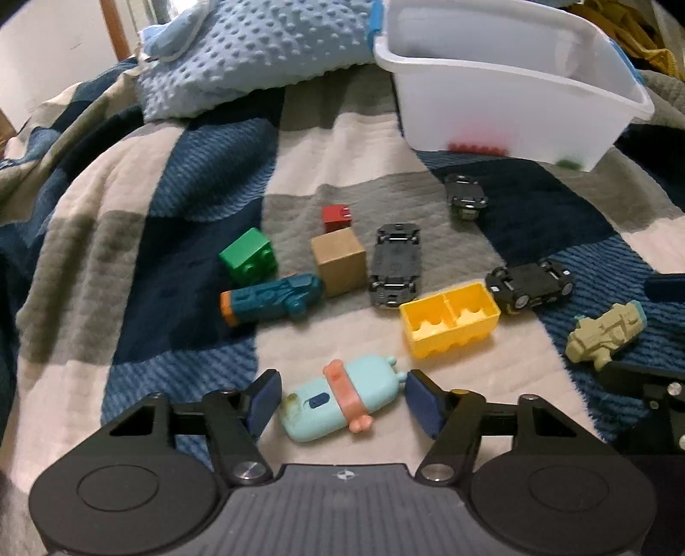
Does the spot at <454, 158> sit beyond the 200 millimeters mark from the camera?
Yep
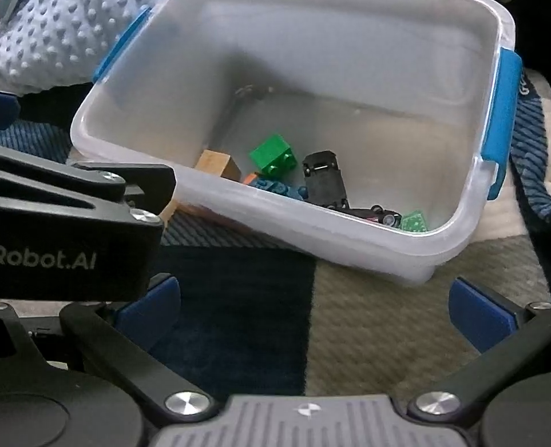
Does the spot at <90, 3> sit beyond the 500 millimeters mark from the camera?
Nope
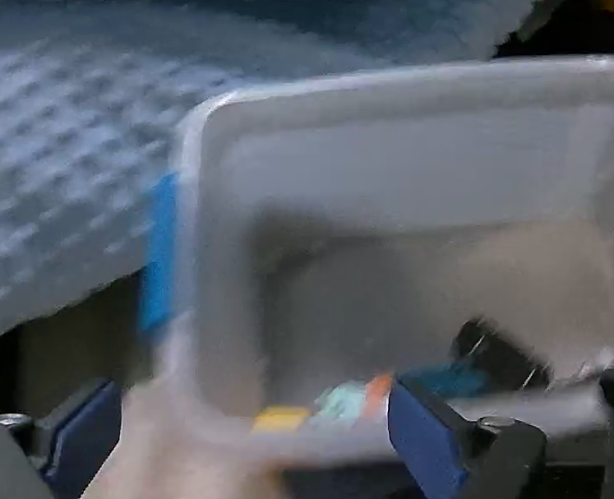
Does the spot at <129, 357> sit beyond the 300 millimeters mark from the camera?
Yep
